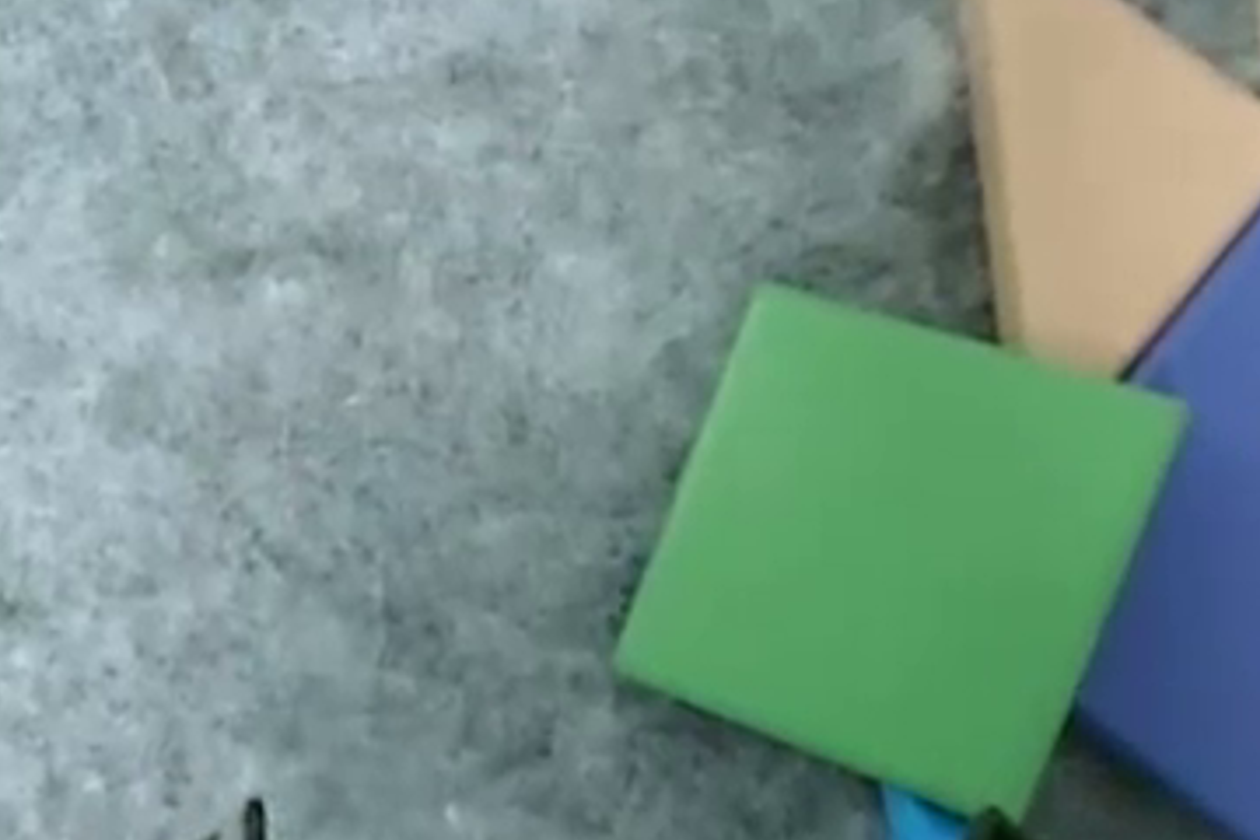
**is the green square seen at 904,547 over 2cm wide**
Yep

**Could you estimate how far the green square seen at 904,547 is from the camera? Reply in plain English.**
Along the camera's viewing axis, the green square seen at 904,547 is 126mm out.

